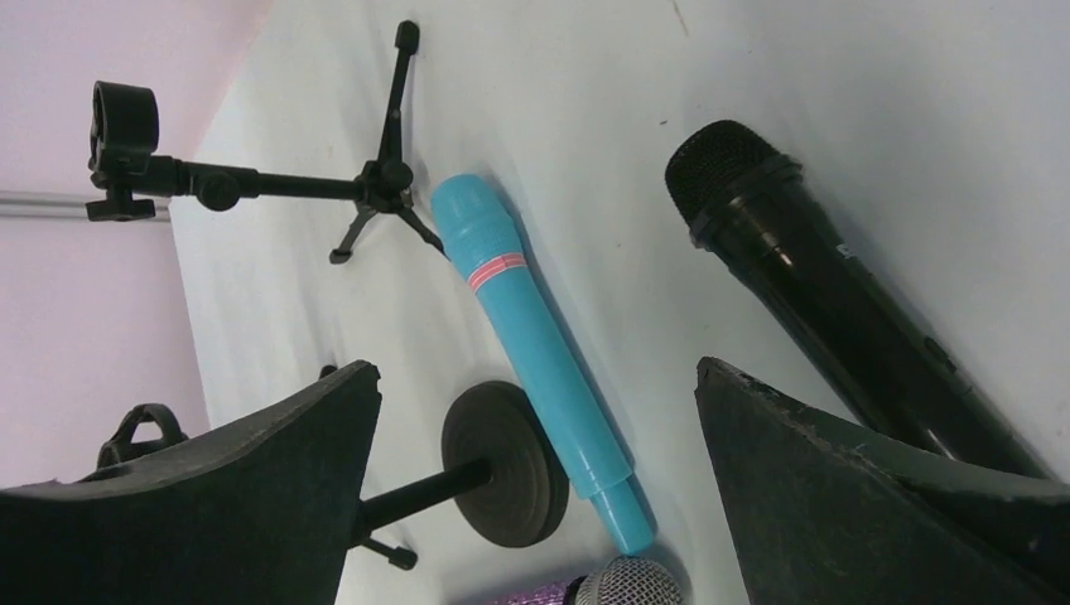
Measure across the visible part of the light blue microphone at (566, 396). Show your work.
Actual span ≈ 23.2 cm
Edge pixels: (448, 179), (648, 546)
Apparent span = √((648 − 448)² + (546 − 179)²) = 418 px
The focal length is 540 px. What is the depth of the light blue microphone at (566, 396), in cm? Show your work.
Distance = focal length × actual span ÷ apparent span = 540 × 23.2 ÷ 418 = 30.0 cm
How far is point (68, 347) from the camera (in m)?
0.775
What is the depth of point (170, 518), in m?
0.064
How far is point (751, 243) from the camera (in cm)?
20.4
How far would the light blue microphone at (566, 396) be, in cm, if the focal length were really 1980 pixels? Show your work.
Distance = focal length × actual span ÷ apparent span = 1980 × 23.2 ÷ 418 = 109.9 cm
